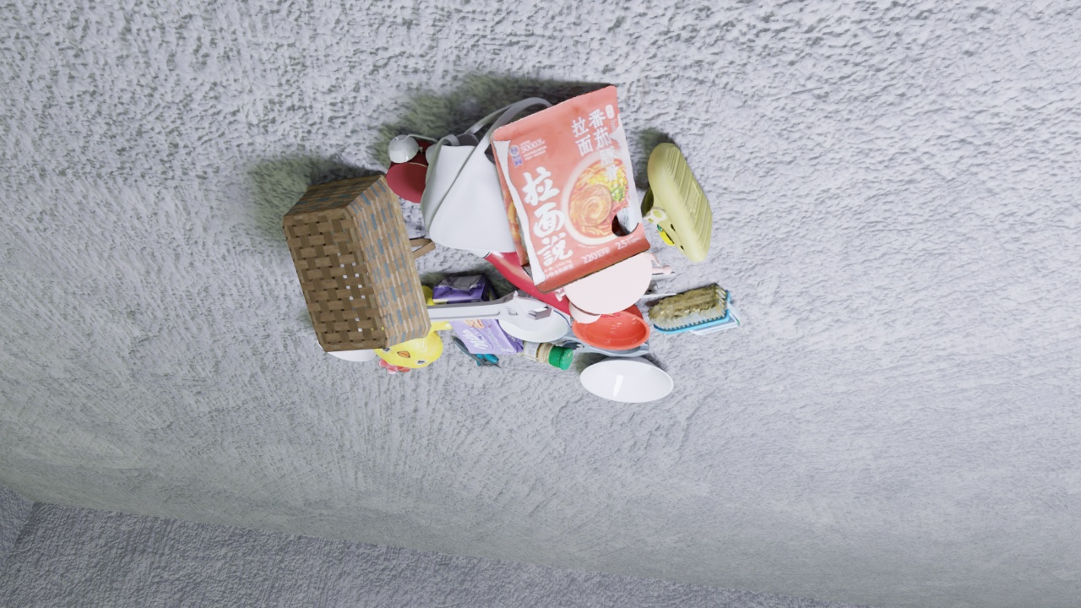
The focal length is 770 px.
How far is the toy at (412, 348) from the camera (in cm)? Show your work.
Edges: (432, 294), (379, 363)
Physical span: about 15.5 cm
Span in pixels = sqrt((432 - 379)^2 + (363 - 294)^2) = 87 px
Distance from the camera = focal length * physical span / span in pixels = 770 * 15.5 / 87 = 137.2 cm
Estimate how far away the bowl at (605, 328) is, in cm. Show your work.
Edges: (579, 339), (646, 322)
Physical span: about 11.5 cm
Span in pixels = sqrt((646 - 579)^2 + (339 - 322)^2) = 69 px
Distance from the camera = focal length * physical span / span in pixels = 770 * 11.5 / 69 = 128.3 cm
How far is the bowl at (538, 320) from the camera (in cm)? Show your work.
Edges: (505, 302), (569, 331)
Physical span: about 11.6 cm
Span in pixels = sqrt((569 - 505)^2 + (331 - 302)^2) = 70 px
Distance from the camera = focal length * physical span / span in pixels = 770 * 11.6 / 70 = 127.6 cm
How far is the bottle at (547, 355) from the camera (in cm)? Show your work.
Edges: (523, 348), (573, 360)
Physical span: about 9.3 cm
Span in pixels = sqrt((573 - 523)^2 + (360 - 348)^2) = 51 px
Distance from the camera = focal length * physical span / span in pixels = 770 * 9.3 / 51 = 140.4 cm
